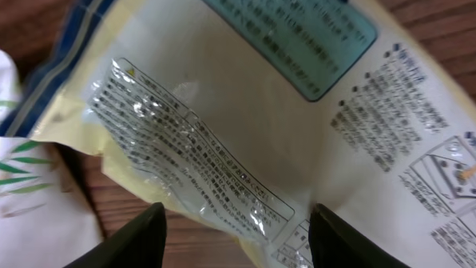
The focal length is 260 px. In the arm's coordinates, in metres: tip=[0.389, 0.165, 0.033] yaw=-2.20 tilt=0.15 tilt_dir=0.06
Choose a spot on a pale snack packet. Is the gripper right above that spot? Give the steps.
Pale snack packet: at (41, 224)
Going straight down, the gripper lands at: (238, 204)
Error right in the image ≈ -0.096 m
Error up in the image ≈ -0.023 m
Image right, in the arm's axes = (cos(yaw), sin(yaw)) = (cos(-2.20), sin(-2.20)) = (-0.589, -0.808)
Image up, in the arm's axes = (-sin(yaw), cos(yaw)) = (0.808, -0.589)
Move = error right × image right + error up × image up = -0.096 × (-0.589, -0.808) + (-0.023) × (0.808, -0.589) = (0.038, 0.091) m
Goal = tip + move = (0.389, 0.165) + (0.038, 0.091) = (0.427, 0.256) m
Length of the move = √(0.038² + 0.091²) = 0.099 m
Lined up (within 0.02 m)? 0.099 ≥ 0.02, so no
